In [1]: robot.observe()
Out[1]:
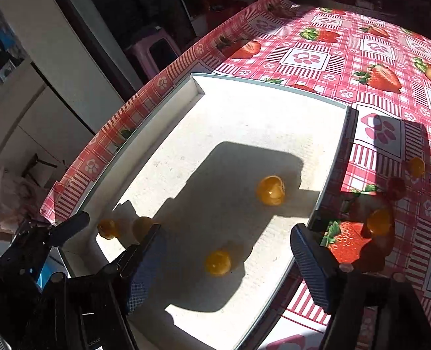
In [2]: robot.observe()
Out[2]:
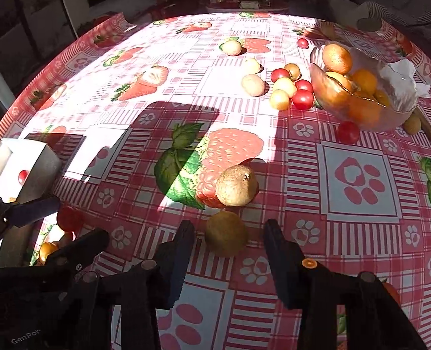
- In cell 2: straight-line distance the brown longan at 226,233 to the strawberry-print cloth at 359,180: 113 millimeters
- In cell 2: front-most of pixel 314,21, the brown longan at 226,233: the brown longan at 226,233
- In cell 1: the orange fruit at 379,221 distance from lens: 117 millimeters
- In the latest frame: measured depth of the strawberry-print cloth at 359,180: 132 millimeters
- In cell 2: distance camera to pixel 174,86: 228 millimeters
